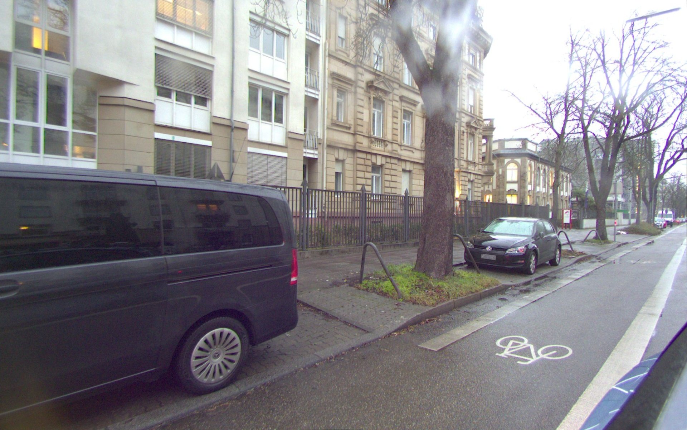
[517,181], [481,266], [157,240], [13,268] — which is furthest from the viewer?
[517,181]

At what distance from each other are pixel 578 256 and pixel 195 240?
44.2ft

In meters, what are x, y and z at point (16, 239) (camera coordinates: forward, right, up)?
(2.21, -2.01, -0.17)

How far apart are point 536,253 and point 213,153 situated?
469 inches

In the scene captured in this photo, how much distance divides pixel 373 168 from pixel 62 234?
22.1m

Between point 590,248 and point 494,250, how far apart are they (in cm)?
1024

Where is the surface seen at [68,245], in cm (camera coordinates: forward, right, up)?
(236, -180, -22)

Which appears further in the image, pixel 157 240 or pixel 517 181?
pixel 517 181

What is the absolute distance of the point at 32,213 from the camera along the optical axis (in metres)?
2.23

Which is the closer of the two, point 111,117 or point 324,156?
point 111,117

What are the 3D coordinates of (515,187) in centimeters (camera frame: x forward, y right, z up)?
(4013, 1999, 258)

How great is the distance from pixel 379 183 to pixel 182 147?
11.4 meters

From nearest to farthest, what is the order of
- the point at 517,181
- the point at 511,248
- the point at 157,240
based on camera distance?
the point at 157,240 → the point at 511,248 → the point at 517,181

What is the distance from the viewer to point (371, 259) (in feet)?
32.9

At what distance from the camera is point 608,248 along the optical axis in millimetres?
16420

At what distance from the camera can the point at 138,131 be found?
12449 mm

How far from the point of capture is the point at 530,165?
4037 centimetres

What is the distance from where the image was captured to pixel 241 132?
1520 cm

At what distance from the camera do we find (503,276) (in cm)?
868

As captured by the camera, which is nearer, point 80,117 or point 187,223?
point 187,223

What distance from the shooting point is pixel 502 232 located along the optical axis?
1018cm

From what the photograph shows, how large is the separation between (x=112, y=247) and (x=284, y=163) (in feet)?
47.8

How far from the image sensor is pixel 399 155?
2260 cm
